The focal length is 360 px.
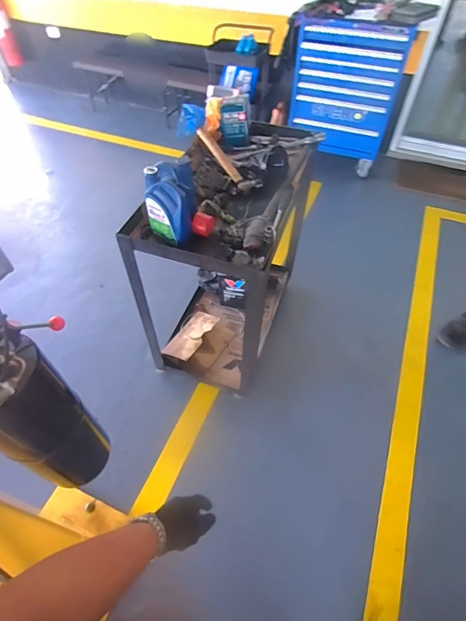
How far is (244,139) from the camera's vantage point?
4.639 feet

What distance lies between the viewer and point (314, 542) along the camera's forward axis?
4.674ft

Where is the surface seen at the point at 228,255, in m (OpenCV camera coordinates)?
(-0.013, -0.155, 1.004)

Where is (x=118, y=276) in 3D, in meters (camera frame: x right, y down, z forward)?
(-0.645, -0.193, 2.021)

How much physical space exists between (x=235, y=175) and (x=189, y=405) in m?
1.009

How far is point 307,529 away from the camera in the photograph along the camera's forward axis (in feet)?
4.792

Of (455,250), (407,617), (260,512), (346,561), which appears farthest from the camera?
(455,250)

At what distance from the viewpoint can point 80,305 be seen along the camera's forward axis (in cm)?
194.2

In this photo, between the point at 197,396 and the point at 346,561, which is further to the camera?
the point at 197,396

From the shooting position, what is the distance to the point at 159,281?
1782 millimetres

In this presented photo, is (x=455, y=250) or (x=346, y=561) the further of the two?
(x=455, y=250)

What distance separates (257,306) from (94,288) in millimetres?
1261

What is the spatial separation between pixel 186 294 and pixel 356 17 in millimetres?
1950

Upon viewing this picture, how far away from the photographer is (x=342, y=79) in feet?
7.587

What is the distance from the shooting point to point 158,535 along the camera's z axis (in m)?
0.544

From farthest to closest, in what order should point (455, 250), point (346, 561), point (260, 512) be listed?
point (455, 250), point (260, 512), point (346, 561)

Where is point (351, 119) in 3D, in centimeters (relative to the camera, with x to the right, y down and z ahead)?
(81.3, -130.8, 245.9)

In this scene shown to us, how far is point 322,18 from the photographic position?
2136mm

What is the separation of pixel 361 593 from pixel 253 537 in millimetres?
446

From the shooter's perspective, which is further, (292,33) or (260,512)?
(292,33)

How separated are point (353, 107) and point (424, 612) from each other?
2.920 metres

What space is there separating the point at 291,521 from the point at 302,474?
185mm

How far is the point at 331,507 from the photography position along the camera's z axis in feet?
4.785
